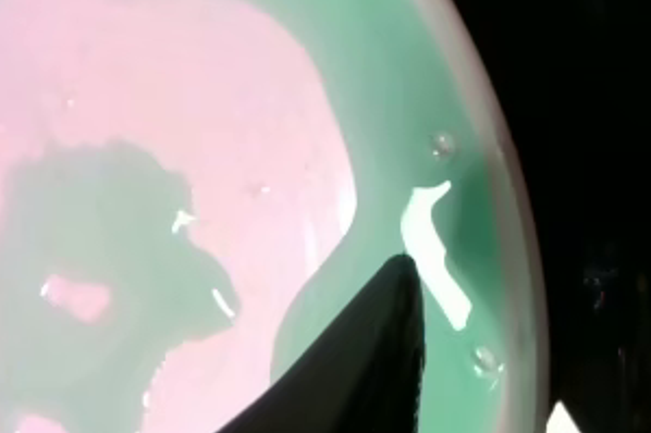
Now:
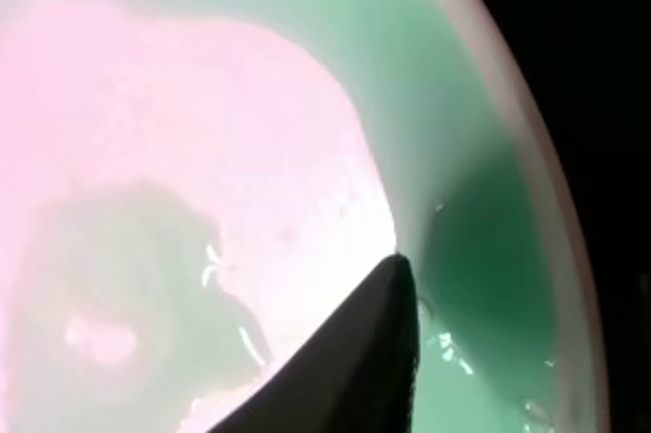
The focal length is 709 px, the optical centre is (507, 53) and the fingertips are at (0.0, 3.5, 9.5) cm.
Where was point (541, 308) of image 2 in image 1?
[488, 255]
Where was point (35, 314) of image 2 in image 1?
[10, 271]
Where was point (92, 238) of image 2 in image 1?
[66, 196]
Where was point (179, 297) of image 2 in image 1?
[151, 251]
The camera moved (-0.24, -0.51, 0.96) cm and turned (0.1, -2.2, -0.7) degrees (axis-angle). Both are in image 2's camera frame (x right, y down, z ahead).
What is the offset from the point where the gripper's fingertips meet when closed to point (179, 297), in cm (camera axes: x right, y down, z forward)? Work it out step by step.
Same point in image 1: (151, 251)
Lens distortion: small
Without the rotation = (151, 251) rotated by (-0.1, 2.2, 0.7) degrees = (182, 245)
Disparity in y = 245 - 297 = -52 px
Pixels from centre = 245 - 53 = 192 px
Depth = (focal length * move down - pixels from centre * move ahead) / disparity = (709 * (-0.51) - 192 * 0.96) / (-52) = (-361.59 - 184.32) / (-52) = -545.91 / (-52) = 10.5 cm
Right of the camera = (x - centre x) * depth / focal length = (179 - 507) * 10.5 / 709 = -4.9 cm
Down from the camera = (y - centre y) * depth / focal length = (297 - 53) * 10.5 / 709 = 3.6 cm
From the fingertips = (right, down, depth) - fingertips = (-4.9, 3.6, 10.5) - (0.0, 3.5, 9.5) = (-4.9, 0.1, 1.0) cm
Between the fingers? maybe
